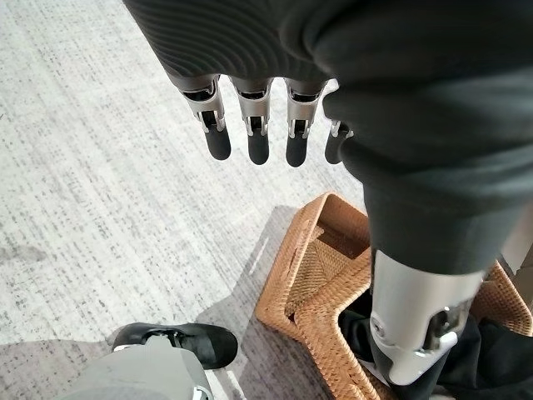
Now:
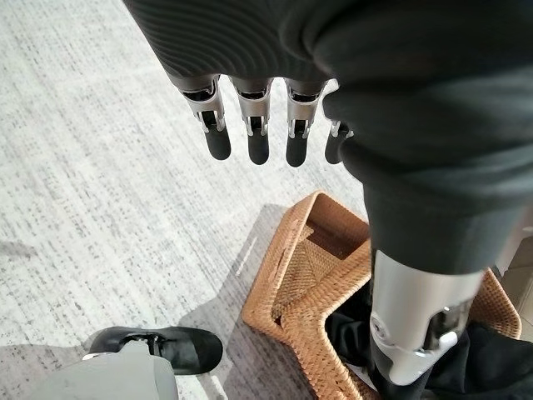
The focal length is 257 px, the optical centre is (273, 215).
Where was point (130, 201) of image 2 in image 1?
[148, 204]
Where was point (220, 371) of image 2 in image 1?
[235, 366]
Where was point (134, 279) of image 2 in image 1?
[153, 278]
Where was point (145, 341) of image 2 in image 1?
[165, 336]
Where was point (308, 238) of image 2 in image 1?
[319, 238]
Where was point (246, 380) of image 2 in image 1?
[261, 375]
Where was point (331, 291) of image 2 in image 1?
[343, 288]
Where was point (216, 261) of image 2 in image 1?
[230, 260]
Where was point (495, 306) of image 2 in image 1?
[506, 304]
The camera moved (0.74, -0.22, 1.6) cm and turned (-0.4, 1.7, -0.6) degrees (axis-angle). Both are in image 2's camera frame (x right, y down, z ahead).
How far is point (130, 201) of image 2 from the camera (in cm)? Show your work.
Same point in image 1: (148, 204)
Lens distortion: small
With the camera's turn undone = (148, 204) rotated by (0.4, -1.7, 0.6) degrees = (139, 201)
Parallax in x = 139 - 130 = 9 px, too small to triangulate
Estimated depth ~ 47.6 cm
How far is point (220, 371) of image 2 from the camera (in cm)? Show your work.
Same point in image 1: (235, 366)
Lens distortion: small
With the camera's turn undone = (235, 366) rotated by (0.4, -1.7, 0.6) degrees = (226, 364)
Parallax in y = 364 - 371 = -7 px, too small to triangulate
Estimated depth ~ 45.1 cm
